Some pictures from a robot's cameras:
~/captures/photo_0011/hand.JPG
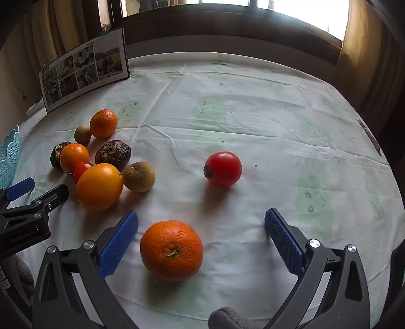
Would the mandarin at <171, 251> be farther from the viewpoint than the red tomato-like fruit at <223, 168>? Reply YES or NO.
NO
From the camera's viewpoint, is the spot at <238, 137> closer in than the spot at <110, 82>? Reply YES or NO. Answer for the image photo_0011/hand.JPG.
YES
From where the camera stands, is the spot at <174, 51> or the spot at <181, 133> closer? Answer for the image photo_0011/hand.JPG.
spot at <181, 133>
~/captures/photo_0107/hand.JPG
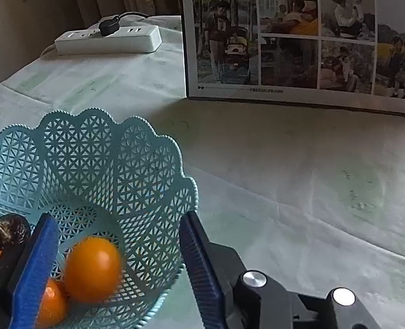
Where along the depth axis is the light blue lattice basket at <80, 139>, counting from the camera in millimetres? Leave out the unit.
249
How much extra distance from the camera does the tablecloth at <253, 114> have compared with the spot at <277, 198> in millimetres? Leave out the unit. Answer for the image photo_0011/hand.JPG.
70
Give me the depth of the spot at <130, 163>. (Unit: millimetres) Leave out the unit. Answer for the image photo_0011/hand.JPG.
144
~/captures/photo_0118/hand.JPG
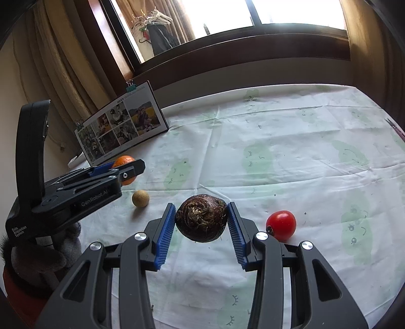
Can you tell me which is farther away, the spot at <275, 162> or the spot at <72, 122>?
spot at <72, 122>
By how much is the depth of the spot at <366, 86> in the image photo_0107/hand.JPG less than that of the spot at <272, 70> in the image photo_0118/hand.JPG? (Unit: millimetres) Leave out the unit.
218
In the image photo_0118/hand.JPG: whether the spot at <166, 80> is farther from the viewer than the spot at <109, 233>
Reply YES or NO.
YES
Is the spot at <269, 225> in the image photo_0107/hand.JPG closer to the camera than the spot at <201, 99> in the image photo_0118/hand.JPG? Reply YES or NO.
YES
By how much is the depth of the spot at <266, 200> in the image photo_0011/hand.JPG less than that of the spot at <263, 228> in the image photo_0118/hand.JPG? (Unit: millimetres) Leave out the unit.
20
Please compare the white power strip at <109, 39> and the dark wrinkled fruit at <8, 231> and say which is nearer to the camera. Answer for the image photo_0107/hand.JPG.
dark wrinkled fruit
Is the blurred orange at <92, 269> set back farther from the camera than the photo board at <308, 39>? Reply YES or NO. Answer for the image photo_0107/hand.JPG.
NO
